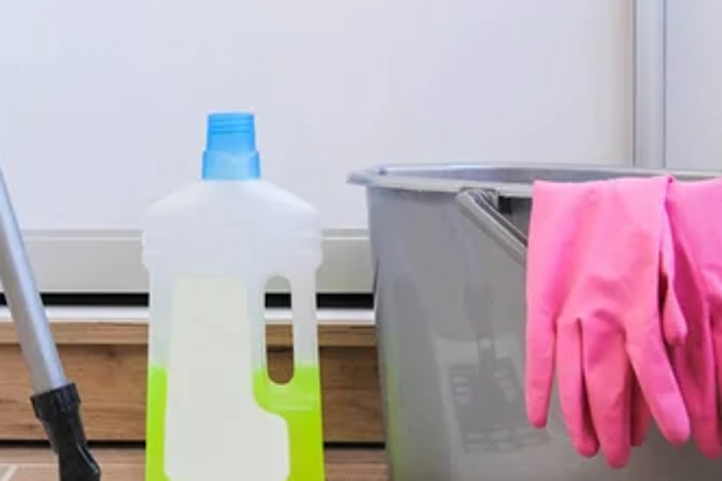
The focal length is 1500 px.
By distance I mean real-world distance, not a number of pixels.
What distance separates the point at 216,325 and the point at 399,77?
1.05 feet

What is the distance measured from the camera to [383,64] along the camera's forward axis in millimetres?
1362

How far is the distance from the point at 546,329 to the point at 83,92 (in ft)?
1.88

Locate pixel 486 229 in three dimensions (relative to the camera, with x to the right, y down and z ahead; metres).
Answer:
(0.08, -0.01, 1.03)

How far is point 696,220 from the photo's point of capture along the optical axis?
93cm

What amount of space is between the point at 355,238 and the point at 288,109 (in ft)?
0.43

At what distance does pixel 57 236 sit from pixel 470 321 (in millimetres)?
464

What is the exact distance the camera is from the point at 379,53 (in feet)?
4.47

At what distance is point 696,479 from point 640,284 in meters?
0.18

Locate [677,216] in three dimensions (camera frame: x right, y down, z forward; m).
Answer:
(0.19, -0.01, 0.93)

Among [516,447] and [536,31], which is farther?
[536,31]

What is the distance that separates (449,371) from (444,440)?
55 mm

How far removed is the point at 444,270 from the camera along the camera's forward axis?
1.08 meters

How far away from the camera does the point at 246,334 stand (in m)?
1.18

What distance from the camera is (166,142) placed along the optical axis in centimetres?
136

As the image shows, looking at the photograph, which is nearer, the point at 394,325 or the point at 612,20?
the point at 394,325

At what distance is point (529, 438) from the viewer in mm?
1051

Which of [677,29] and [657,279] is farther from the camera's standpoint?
[677,29]

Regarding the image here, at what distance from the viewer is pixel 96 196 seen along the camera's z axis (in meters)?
1.36

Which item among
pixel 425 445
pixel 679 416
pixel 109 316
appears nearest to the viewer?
pixel 679 416

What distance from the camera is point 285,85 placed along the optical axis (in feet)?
4.46

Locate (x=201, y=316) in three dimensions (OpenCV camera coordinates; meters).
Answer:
(-0.13, 0.06, 1.18)

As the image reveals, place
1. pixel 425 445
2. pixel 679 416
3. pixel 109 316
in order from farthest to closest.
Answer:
pixel 109 316, pixel 425 445, pixel 679 416
